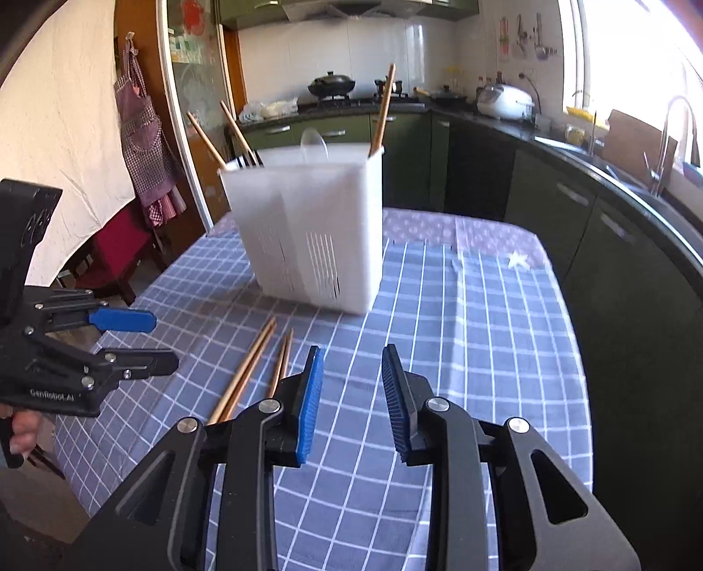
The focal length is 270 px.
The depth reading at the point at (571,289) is 60 cm.
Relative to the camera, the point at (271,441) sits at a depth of 7 cm.
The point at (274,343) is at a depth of 26 cm.
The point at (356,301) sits 27 cm from the camera.
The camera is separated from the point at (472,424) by 7 cm.
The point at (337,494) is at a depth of 15 cm.
